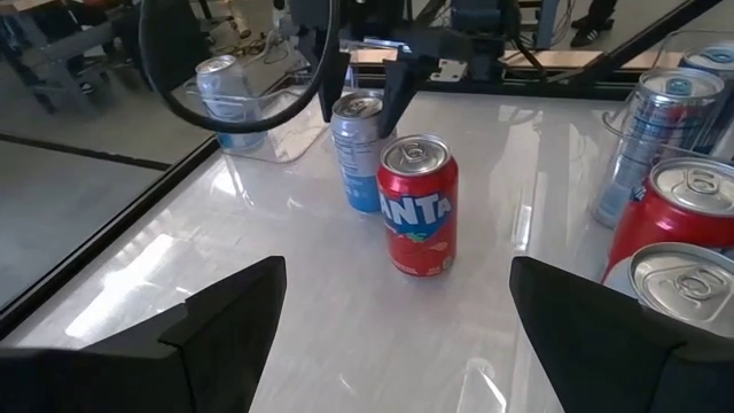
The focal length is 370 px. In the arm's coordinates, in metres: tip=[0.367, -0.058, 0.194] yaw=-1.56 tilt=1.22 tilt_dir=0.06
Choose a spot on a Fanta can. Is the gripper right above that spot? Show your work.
Fanta can: at (418, 207)
Going straight down, the gripper lands: below the picture
Error right in the picture ≈ 0.014 m
Error up in the picture ≈ 0.145 m
Picture right, in the arm's axes = (cos(yaw), sin(yaw)) = (cos(-1.56), sin(-1.56)) = (0.011, -1.000)
Picture up, in the arm's axes = (-sin(yaw), cos(yaw)) = (1.000, 0.011)
Move = error right × picture right + error up × picture up = 0.014 × (0.011, -1.000) + 0.145 × (1.000, 0.011) = (0.145, -0.012) m
Goal = tip + move = (0.367, -0.058) + (0.145, -0.012) = (0.512, -0.070) m
Length of the move = √(0.145² + (-0.012)²) = 0.145 m
Lined up (within 0.02 m)? 0.145 ≥ 0.02, so no
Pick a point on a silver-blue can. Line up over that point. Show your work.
Silver-blue can: at (358, 155)
Going straight down, the gripper lands: below the picture
Error right in the picture ≈ -0.037 m
Error up in the picture ≈ 0.249 m
Picture right, in the arm's axes = (cos(yaw), sin(yaw)) = (cos(-1.56), sin(-1.56)) = (0.011, -1.000)
Picture up, in the arm's axes = (-sin(yaw), cos(yaw)) = (1.000, 0.011)
Move = error right × picture right + error up × picture up = -0.037 × (0.011, -1.000) + 0.249 × (1.000, 0.011) = (0.249, 0.040) m
Goal = tip + move = (0.367, -0.058) + (0.249, 0.040) = (0.616, -0.018) m
Length of the move = √(0.249² + 0.040²) = 0.252 m
Already lined up (within 0.02 m)? 0.252 ≥ 0.02, so no
